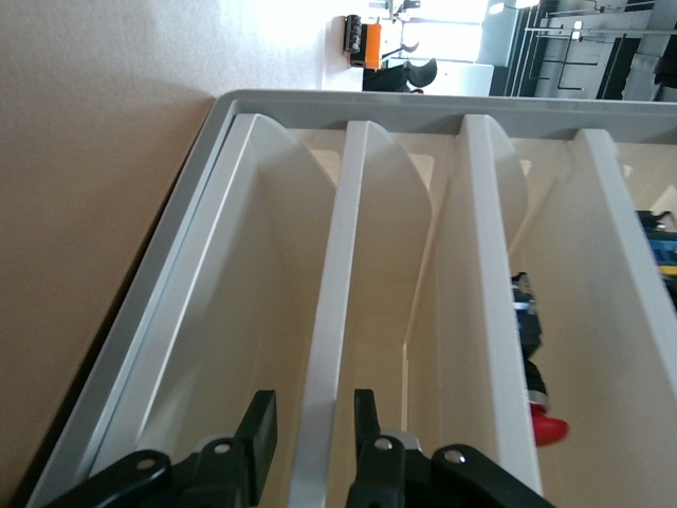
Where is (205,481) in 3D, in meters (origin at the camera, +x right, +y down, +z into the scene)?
(-0.033, 0.053, 0.097)

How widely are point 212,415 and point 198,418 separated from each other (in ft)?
0.059

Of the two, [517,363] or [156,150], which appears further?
[156,150]

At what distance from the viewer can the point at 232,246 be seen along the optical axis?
9.01 inches

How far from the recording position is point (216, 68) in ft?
0.791

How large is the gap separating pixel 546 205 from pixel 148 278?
0.770 feet

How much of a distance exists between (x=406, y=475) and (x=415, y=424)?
24.4 cm

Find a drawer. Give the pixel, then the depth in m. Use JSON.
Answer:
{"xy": [323, 350], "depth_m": 0.159}

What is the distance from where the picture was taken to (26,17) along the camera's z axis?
0.384 feet

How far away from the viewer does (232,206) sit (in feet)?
0.720

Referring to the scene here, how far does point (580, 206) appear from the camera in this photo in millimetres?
219

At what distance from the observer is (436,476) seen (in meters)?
0.106

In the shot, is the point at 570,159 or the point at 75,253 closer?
the point at 75,253

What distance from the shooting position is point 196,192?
0.666ft

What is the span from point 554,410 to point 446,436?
0.210 ft

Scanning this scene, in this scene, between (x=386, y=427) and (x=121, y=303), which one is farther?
(x=386, y=427)

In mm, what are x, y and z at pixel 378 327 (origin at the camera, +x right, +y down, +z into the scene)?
(40, 76, 456)

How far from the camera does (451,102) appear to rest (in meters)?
0.232
